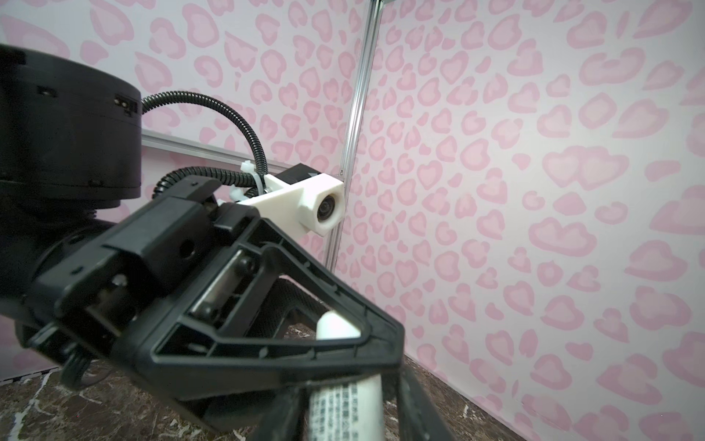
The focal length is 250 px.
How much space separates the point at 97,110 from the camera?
0.115m

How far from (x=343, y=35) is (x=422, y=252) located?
2.198 feet

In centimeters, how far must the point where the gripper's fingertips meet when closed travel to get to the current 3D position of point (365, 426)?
2.0

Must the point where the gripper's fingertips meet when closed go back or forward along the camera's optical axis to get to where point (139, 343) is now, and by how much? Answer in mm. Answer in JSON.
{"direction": "back", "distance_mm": 22}

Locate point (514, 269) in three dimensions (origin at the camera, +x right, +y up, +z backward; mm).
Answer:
(354, -97, -532)

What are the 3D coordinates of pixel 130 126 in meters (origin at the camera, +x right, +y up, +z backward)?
(-0.115, 0.046, -0.129)

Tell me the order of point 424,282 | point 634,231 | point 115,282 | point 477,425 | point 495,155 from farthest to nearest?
point 424,282, point 495,155, point 477,425, point 634,231, point 115,282

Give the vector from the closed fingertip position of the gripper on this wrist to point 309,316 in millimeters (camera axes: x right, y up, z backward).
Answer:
(-20, 5, -33)

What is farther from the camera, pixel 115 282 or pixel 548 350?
pixel 548 350

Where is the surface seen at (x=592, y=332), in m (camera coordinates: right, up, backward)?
(0.437, -0.187, -0.444)

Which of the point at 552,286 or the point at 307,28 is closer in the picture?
the point at 552,286

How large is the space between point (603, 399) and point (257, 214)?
0.648 metres

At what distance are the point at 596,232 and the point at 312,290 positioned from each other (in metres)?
0.580

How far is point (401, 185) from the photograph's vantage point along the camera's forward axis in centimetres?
73.7

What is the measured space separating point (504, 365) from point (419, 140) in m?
0.551

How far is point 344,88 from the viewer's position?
32.15 inches

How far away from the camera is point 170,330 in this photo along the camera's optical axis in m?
0.075

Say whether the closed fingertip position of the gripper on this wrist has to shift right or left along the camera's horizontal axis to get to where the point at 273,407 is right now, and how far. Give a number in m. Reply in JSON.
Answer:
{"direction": "left", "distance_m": 0.020}

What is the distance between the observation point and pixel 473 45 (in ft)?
2.049

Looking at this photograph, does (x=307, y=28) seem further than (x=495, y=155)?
Yes

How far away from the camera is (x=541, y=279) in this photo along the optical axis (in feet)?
1.637

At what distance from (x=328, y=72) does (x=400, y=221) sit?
0.484 m

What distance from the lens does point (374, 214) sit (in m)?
0.799

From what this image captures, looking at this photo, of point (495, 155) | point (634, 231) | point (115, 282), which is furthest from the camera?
point (495, 155)

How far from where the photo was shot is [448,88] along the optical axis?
2.169 ft

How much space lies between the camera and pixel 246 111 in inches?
24.58

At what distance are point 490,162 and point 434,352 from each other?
46.2 centimetres
